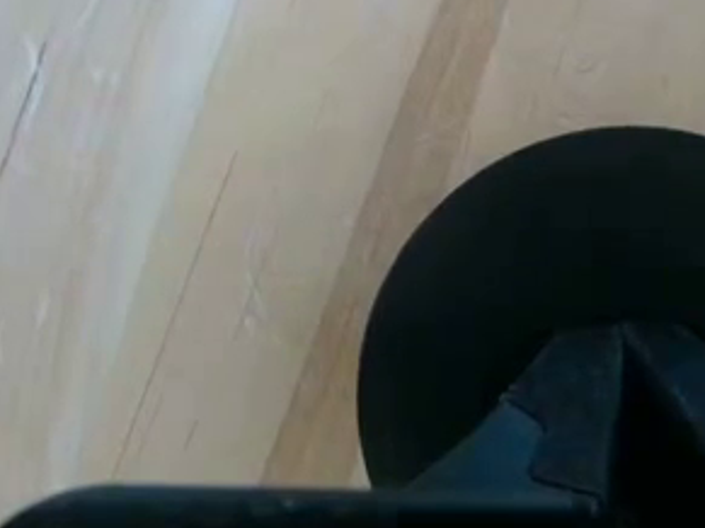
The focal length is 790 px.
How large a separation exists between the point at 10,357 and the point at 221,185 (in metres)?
0.04

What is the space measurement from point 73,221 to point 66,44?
2.8cm

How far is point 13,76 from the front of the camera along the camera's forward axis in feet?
0.45

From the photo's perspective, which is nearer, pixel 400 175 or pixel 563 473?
pixel 563 473

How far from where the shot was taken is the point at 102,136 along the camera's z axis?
0.437ft

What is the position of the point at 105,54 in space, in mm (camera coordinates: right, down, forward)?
(-38, -34, 133)

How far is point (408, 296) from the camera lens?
4.44 inches

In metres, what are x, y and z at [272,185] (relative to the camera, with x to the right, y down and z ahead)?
(-0.012, -0.013, 0.128)

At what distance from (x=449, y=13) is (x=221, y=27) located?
3.6cm

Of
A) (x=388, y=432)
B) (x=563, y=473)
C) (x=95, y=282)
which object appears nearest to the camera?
(x=563, y=473)

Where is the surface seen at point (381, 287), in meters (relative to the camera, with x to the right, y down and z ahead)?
(0.005, 0.003, 0.115)

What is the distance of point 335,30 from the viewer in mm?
126

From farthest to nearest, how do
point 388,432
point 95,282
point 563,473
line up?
point 95,282 → point 388,432 → point 563,473

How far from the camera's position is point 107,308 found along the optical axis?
0.439 feet

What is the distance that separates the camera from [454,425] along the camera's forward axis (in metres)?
0.11

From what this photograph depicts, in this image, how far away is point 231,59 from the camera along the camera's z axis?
12.9 centimetres

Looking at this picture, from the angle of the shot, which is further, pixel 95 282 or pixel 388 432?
pixel 95 282

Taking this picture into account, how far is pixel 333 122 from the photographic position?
0.414 feet

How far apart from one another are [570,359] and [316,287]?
55mm

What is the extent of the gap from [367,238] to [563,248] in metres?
0.03

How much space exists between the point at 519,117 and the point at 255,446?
0.07 m

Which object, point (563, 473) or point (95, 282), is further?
point (95, 282)

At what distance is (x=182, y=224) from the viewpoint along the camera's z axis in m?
0.13
